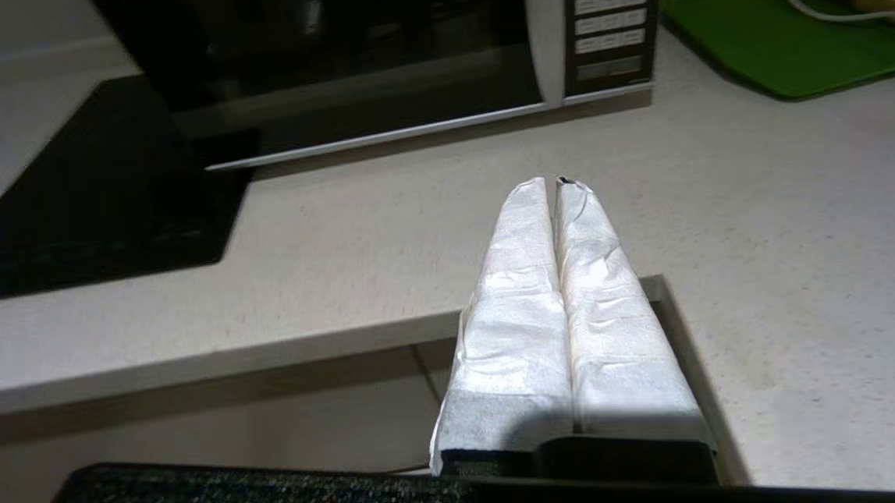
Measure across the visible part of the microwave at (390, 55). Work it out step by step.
Actual size ≈ 47.8 cm
Endpoints: (130, 55), (653, 55)
Size in pixels = 653 - 130 = 523 px
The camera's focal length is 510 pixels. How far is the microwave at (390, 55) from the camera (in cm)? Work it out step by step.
Depth = focal length · actual size / size in pixels = 510 · 47.8 / 523 = 46.6 cm
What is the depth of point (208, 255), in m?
0.483
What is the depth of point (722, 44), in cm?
60.6
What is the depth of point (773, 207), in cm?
43.7
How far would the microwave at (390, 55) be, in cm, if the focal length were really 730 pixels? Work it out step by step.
Depth = focal length · actual size / size in pixels = 730 · 47.8 / 523 = 66.7 cm
